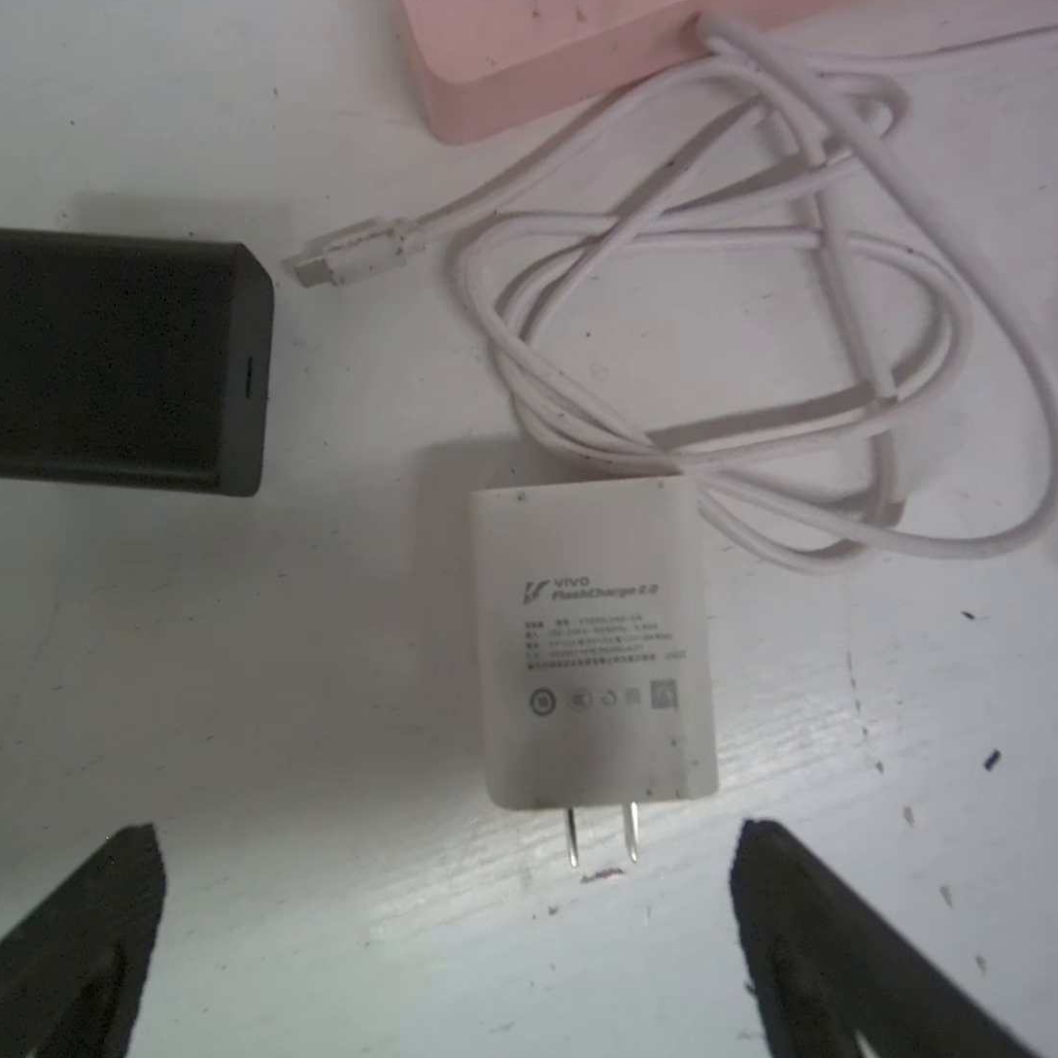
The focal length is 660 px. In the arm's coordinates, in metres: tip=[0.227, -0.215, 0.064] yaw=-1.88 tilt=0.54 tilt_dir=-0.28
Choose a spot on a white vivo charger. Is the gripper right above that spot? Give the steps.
White vivo charger: pixel (597, 641)
Spot straight below the gripper: (456, 740)
Offset right in the image ≈ 0.028 m
Offset up in the image ≈ 0.025 m
Image right, in the arm's axes = (cos(yaw), sin(yaw)) = (cos(-1.88), sin(-1.88)) = (-0.304, -0.953)
Image up, in the arm's axes = (-sin(yaw), cos(yaw)) = (0.953, -0.304)
Move = offset right × image right + offset up × image up = 0.028 × (-0.304, -0.953) + 0.025 × (0.953, -0.304) = (0.015, -0.034) m
Target = tip + move = (0.227, -0.215) + (0.015, -0.034) = (0.242, -0.249) m
Length of the move = √(0.015² + (-0.034)²) = 0.037 m
Lined up (within 0.02 m)? 0.037 ≥ 0.02, so no
